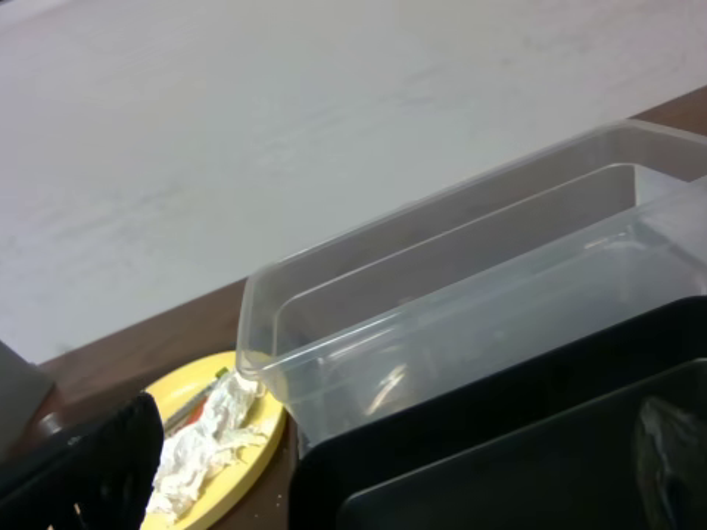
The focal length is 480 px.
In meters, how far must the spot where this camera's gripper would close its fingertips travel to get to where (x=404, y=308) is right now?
0.160

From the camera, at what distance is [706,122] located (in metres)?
0.518

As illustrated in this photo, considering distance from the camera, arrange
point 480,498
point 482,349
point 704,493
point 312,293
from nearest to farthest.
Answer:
point 704,493 → point 480,498 → point 482,349 → point 312,293

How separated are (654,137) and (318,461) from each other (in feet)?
1.028

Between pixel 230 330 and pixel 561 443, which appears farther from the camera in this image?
pixel 230 330

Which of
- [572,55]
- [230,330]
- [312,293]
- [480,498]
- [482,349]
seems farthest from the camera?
[572,55]

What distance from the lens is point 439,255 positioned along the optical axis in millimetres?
383

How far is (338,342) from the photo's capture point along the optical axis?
25.5 centimetres

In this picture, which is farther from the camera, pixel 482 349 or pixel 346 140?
pixel 346 140

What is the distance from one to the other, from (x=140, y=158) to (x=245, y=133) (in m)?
0.122

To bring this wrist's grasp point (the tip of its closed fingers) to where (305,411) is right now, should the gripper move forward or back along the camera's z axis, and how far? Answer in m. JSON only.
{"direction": "forward", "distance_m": 0.182}

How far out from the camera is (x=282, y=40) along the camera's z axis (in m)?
0.530

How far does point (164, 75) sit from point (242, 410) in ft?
1.233

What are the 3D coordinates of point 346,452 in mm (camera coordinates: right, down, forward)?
(-3, 109, 278)

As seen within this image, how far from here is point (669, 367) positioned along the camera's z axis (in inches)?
10.65

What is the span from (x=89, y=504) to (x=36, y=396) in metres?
0.581

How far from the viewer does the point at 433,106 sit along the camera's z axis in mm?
576

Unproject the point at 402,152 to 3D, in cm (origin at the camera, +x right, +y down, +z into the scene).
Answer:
(6.3, -14.1, 59.5)

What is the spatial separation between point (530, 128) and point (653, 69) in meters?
0.177

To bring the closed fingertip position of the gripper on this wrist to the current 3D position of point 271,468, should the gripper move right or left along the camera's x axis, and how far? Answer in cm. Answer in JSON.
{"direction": "left", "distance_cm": 6.3}

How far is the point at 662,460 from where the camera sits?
3.16 inches

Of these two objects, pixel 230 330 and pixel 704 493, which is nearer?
pixel 704 493

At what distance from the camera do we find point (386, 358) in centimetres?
26.7

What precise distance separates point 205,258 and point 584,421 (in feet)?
1.607

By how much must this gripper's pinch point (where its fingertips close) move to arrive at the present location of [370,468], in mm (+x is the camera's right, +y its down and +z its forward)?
(3, 86, 188)

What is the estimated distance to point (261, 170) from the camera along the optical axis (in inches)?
23.06

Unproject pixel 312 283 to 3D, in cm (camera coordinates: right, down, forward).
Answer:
(-3.1, 1.4, 37.8)
